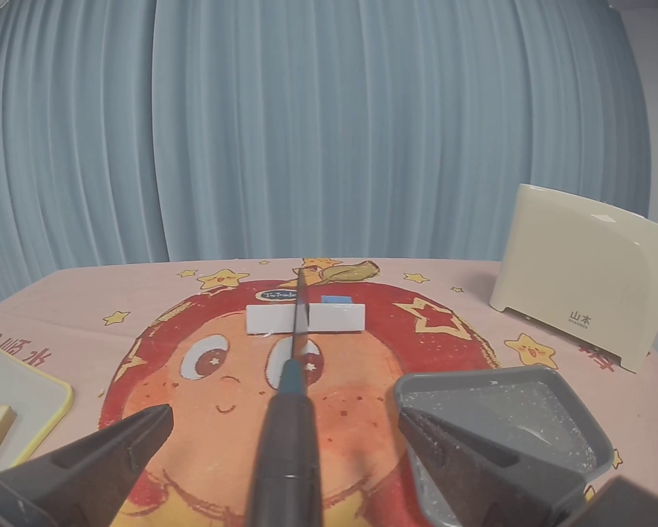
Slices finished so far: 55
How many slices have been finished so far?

55 slices

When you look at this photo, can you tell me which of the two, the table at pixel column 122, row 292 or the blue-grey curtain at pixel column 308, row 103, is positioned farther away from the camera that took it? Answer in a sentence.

That's the blue-grey curtain.

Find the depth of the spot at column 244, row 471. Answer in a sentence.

It's about 9.6 centimetres away.

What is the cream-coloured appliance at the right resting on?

It is resting on the table, on top of the pink patterned cloth.

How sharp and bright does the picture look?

The scene is evenly lit but looks hazy, with the nearest parts a bit blurry.

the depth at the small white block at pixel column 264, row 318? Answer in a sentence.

It's roughly 22.1 centimetres from the lens.

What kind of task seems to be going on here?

Using a knife-like tool at a table

